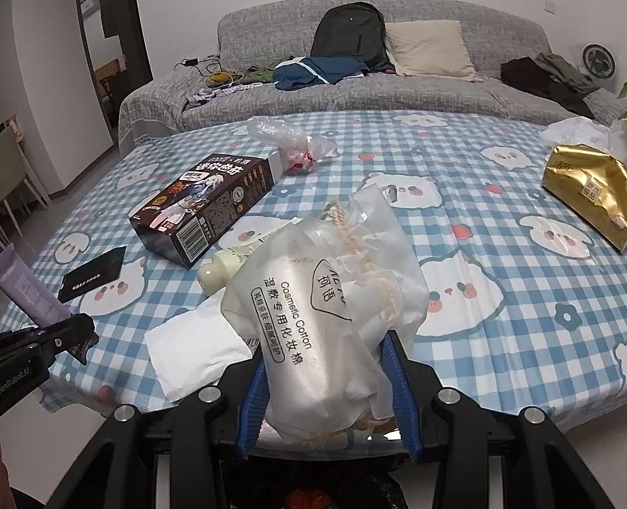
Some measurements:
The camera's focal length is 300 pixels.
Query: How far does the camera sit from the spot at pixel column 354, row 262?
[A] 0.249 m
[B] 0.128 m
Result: B
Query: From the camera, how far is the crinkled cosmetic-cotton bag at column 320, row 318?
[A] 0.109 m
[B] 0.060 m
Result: A
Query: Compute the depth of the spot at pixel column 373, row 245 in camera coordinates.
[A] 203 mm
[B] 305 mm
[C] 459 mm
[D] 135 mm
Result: D
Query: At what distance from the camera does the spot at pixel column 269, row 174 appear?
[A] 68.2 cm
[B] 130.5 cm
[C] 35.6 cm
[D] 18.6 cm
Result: C
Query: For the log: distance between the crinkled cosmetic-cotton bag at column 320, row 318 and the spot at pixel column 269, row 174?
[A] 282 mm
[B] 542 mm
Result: A
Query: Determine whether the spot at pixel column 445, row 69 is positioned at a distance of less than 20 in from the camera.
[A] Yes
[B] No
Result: B
